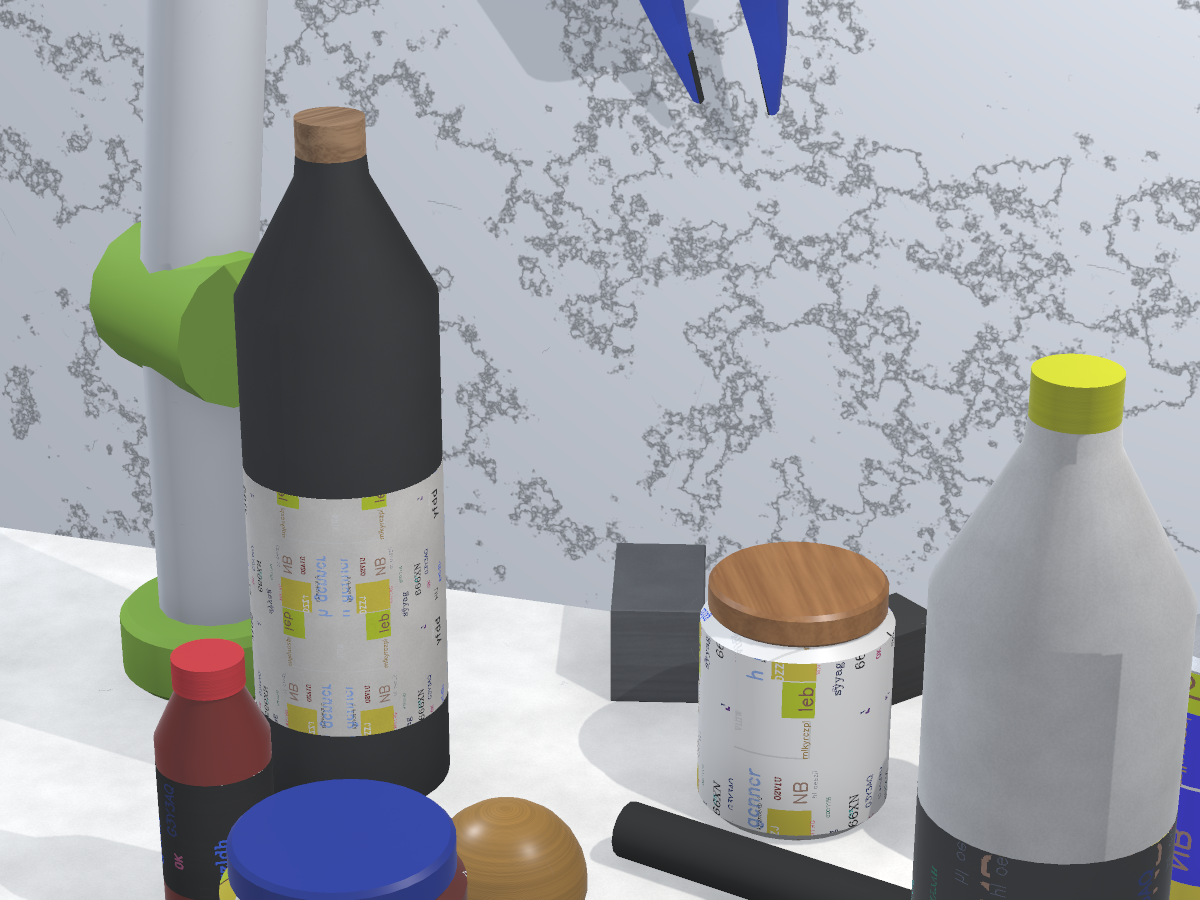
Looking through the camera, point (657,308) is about 155.9cm away.
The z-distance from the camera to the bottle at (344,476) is 114.6cm.
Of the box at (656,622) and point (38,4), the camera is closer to the box at (656,622).
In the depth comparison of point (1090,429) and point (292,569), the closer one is point (1090,429).
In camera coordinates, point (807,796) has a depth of 117.5cm.
